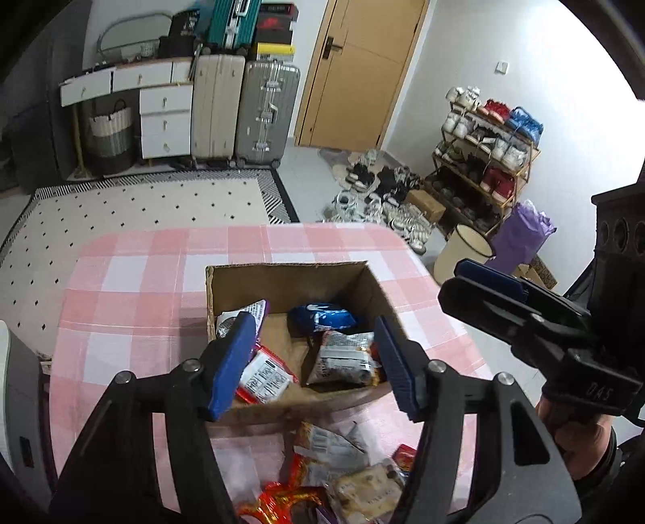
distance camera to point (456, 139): 4.9 feet
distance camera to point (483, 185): 4.1 feet
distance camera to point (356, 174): 5.9 feet
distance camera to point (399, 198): 5.4 feet
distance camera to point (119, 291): 0.9 feet
